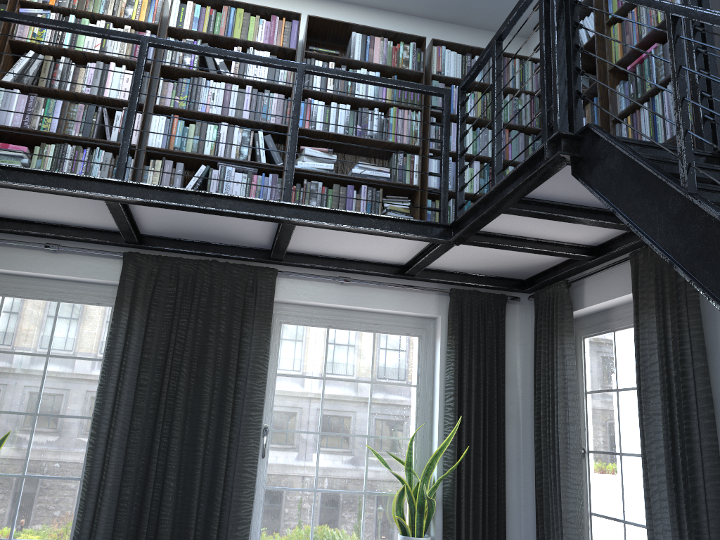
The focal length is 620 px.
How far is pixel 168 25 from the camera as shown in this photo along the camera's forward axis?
4.06 meters

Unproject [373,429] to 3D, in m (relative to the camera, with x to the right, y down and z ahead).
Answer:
(0.09, 1.20, 4.06)

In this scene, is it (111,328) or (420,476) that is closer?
(111,328)

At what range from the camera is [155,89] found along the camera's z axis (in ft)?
13.6

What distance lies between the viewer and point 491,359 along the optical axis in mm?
4105

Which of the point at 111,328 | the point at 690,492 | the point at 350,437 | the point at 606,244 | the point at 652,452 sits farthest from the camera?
the point at 350,437

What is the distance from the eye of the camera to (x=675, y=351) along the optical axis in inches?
108

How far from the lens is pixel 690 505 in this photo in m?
2.52

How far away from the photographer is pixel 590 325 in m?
3.84

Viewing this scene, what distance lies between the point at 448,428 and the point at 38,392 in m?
2.50

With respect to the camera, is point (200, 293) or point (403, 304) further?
point (403, 304)

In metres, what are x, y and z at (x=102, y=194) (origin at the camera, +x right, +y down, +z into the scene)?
(-1.24, -0.24, 3.00)

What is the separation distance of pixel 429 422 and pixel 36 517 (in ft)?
7.88

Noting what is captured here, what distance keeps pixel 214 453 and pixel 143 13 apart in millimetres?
2811

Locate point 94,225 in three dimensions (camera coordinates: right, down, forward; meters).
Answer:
(-1.60, -0.12, 3.75)

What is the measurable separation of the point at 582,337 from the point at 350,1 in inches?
116

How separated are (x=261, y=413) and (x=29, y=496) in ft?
4.49

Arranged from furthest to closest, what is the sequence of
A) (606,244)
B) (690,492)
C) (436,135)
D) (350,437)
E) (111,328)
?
(436,135) > (350,437) > (111,328) > (606,244) > (690,492)

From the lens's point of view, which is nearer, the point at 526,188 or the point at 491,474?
the point at 526,188

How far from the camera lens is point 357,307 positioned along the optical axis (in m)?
4.14

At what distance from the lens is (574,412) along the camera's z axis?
356cm

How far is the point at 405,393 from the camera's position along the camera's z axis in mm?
4170

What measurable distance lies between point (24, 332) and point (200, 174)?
1.42 m
